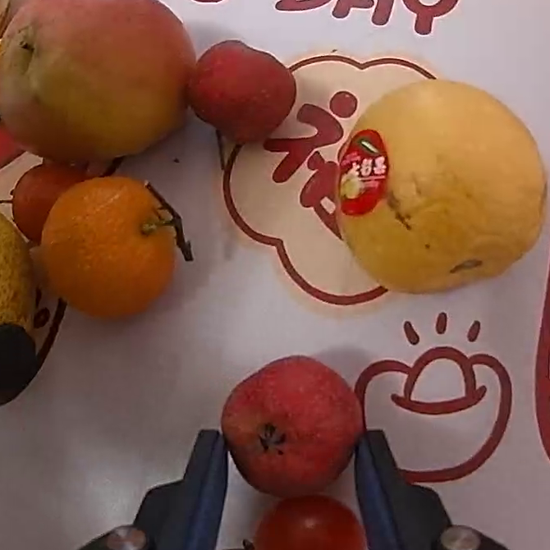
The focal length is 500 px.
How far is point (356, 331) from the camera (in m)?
0.143
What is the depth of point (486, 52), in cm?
15.7
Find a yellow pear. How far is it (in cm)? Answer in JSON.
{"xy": [441, 172], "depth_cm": 9.9}
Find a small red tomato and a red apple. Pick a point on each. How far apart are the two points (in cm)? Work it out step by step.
Small red tomato: at (309, 543), depth ≈ 11.1 cm
Red apple: at (290, 424), depth ≈ 10.9 cm
Gap in the image plane ≈ 3.1 cm
Depth gap = 11.1 - 10.9 = 0.2 cm
Straight-line distance = sqrt(gap in the image plane^2 + depth gap^2) = sqrt(3.1^2 + 0.2^2) = 3.1 cm
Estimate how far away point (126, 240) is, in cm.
12.6
